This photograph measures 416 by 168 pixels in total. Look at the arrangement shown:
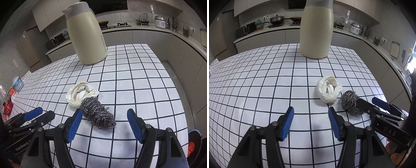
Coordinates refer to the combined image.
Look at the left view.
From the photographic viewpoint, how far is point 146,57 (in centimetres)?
25.7

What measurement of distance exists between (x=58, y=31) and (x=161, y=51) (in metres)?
2.636

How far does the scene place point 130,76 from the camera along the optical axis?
21.7cm

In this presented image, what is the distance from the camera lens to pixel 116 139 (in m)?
0.125

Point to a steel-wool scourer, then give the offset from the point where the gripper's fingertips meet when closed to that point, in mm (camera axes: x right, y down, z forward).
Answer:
(99, 116), offset (-8, 8, -7)

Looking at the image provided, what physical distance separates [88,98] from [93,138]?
0.084 m

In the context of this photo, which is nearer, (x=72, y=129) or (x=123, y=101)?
(x=72, y=129)

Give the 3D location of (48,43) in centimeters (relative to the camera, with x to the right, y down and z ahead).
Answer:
(-148.0, -121.5, 143.5)

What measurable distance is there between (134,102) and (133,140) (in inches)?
3.22

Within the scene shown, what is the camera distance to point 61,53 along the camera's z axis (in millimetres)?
1569

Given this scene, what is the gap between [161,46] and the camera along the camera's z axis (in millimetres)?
1131

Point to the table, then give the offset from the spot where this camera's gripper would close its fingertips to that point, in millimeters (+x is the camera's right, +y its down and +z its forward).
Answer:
(142, 84), offset (98, -49, 60)

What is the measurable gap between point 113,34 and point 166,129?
1509 mm

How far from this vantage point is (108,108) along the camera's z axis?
0.559 ft

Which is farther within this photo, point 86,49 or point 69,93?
point 86,49

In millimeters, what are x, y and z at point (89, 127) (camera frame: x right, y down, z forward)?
(-31, 83, 152)

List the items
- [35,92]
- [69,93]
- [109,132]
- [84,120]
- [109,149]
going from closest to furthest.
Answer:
[109,149], [109,132], [84,120], [69,93], [35,92]

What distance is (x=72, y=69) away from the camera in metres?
0.326

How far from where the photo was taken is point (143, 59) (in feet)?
0.831
